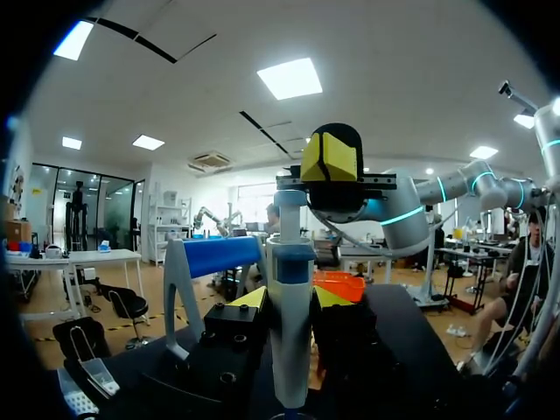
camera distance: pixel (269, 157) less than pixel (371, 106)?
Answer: no
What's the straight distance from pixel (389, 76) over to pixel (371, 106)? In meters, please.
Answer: Best guess: 0.65 meters.
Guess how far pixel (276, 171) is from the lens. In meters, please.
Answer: Around 4.82 meters.
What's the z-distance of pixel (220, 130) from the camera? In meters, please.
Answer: Close to 2.74 meters.
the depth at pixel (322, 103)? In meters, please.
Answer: Somewhere near 2.10 meters.
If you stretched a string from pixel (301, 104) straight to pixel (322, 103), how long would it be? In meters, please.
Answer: Estimated: 0.28 meters.
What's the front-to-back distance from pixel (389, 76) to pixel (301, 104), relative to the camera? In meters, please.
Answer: by 0.78 meters
